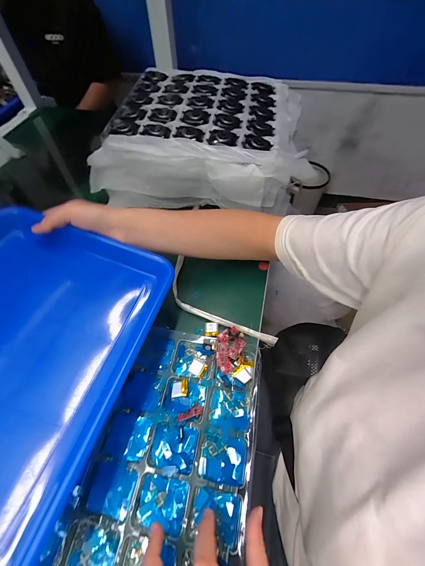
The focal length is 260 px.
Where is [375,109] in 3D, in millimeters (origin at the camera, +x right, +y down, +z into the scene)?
(541, -577, 852)

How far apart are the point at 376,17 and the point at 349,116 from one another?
1.462 ft

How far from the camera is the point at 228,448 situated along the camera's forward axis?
288 millimetres

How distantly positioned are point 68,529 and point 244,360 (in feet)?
0.800

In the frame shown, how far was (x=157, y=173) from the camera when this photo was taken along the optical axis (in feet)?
1.416

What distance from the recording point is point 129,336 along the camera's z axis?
0.302m

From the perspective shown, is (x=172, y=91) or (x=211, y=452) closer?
(x=211, y=452)

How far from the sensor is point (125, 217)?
33.6cm

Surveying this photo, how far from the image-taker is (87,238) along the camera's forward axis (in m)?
0.338

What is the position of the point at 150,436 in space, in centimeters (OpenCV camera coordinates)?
(-7.0, 17.5, 29.1)

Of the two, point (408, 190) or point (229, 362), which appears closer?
point (229, 362)

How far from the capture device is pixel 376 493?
0.627ft

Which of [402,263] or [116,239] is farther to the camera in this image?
[116,239]

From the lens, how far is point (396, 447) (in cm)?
18.8

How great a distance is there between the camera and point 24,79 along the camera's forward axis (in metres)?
0.689

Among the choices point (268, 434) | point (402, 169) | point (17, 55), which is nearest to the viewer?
point (268, 434)

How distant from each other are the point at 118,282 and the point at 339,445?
0.309 m

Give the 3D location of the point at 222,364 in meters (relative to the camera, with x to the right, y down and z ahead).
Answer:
(0.012, 0.106, 0.332)

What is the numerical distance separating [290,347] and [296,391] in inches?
3.45

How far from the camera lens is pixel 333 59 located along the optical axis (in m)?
0.720

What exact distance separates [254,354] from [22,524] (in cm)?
26.1

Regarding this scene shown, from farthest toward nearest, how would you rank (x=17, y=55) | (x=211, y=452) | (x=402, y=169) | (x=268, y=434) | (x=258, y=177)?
(x=402, y=169) > (x=17, y=55) > (x=268, y=434) > (x=258, y=177) > (x=211, y=452)

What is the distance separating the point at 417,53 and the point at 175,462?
3.109 ft
